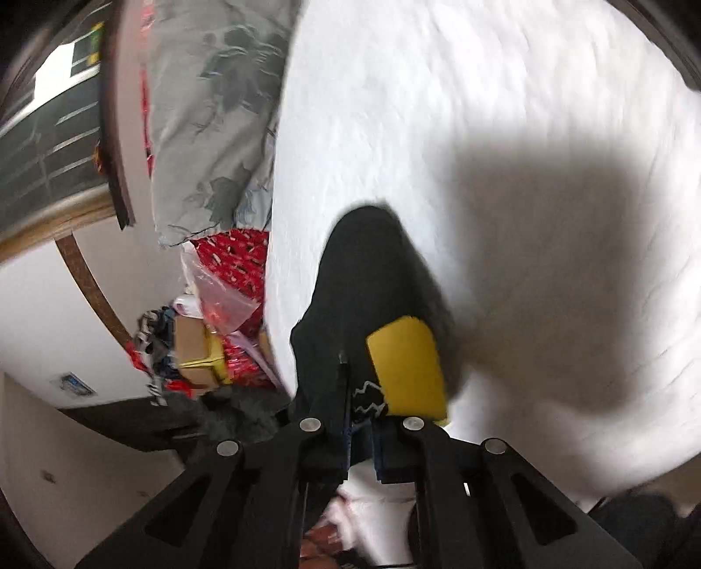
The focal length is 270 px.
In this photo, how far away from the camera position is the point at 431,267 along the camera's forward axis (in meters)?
0.131

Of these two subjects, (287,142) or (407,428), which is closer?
(407,428)

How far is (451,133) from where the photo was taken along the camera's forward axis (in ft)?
0.319

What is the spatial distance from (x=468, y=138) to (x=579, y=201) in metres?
0.054

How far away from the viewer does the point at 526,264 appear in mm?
84

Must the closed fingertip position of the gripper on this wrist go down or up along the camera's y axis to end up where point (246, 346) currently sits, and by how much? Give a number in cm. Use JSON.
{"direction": "down", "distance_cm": 11.7}

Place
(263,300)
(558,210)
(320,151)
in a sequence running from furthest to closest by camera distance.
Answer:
(263,300), (320,151), (558,210)

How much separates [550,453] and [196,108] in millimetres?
521

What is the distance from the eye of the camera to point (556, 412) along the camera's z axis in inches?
3.12

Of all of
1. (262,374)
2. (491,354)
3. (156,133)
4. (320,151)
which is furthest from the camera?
(262,374)

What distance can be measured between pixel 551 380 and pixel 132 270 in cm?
119.6

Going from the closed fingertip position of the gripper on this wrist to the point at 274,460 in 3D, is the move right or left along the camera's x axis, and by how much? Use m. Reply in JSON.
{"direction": "left", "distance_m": 0.024}

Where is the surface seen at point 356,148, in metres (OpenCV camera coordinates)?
(-0.001, -0.107, 0.167)

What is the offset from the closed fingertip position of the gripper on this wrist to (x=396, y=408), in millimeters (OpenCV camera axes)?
(14, 5, -32)

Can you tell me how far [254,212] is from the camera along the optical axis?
495mm

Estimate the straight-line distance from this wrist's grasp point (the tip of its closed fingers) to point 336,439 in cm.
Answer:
5.3

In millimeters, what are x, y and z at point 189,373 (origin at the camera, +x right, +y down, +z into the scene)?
(-700, 299, 939)

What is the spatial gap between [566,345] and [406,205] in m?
0.105

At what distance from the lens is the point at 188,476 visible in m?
0.051

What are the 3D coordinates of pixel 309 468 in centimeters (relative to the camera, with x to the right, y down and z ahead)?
(-1.4, 4.9, 6.8)

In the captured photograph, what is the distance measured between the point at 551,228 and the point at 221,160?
473mm

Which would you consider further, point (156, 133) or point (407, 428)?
point (156, 133)

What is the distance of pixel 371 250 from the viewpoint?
143mm

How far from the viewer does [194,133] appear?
0.307 m

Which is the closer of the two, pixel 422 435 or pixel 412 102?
pixel 422 435

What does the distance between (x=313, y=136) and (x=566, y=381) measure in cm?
27.5

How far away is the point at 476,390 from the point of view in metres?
0.117
